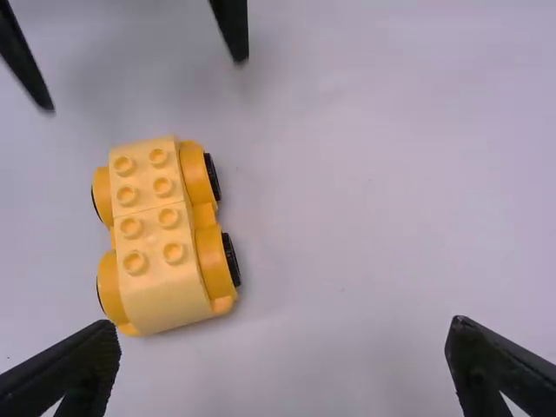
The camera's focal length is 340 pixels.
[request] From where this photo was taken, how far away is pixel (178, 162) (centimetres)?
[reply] 16.2cm.
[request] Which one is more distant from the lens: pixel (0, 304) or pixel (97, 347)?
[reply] Pixel (0, 304).
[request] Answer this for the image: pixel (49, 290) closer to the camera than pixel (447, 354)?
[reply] No.
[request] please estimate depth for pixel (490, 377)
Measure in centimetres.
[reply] 7.6cm.
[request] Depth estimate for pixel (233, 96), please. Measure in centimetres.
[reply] 22.8cm.
